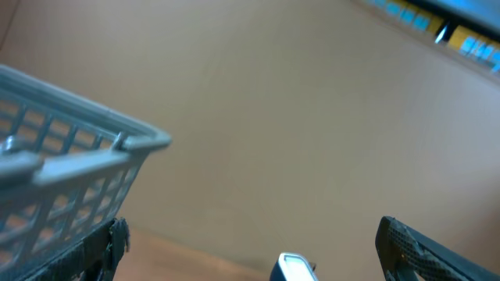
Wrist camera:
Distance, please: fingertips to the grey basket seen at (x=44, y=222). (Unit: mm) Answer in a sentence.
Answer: The gap from the gripper tips to the grey basket seen at (x=44, y=222) is around 131 millimetres.
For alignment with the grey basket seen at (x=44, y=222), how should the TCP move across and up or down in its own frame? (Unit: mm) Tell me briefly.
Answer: It's 120 millimetres to the left and 36 millimetres down.
